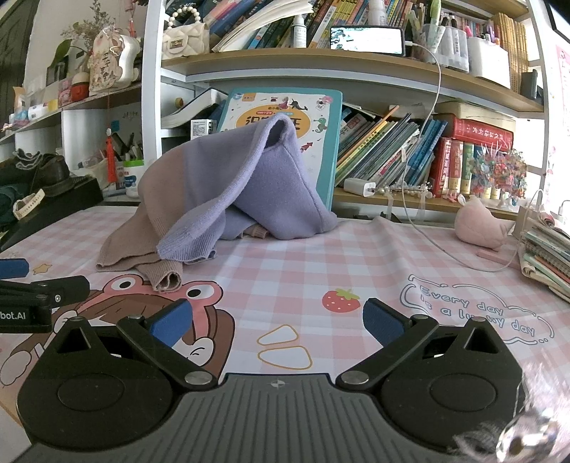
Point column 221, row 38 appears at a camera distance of 472 millimetres.
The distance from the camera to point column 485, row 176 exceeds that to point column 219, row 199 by 198 millimetres.
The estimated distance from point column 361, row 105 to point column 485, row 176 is 342 millimetres.
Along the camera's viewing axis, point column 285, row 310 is 232 millimetres out.
